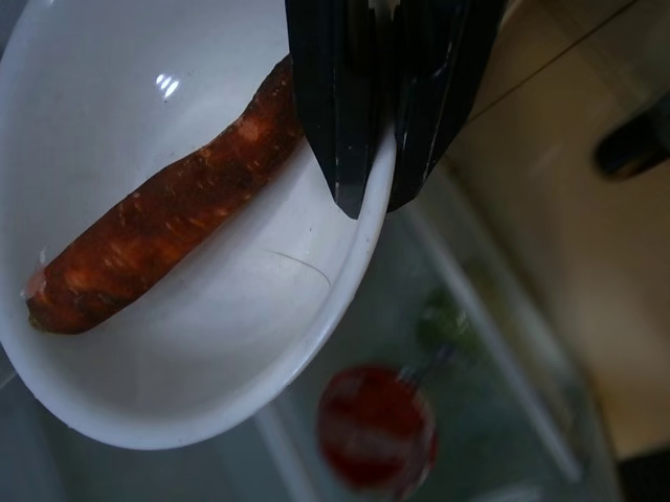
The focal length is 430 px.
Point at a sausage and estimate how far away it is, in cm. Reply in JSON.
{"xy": [127, 251], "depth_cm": 12.6}
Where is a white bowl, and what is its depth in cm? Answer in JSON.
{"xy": [178, 368], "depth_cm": 13.3}
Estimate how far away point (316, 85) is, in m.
0.07
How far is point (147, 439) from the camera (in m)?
0.10
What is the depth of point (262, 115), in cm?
11.7
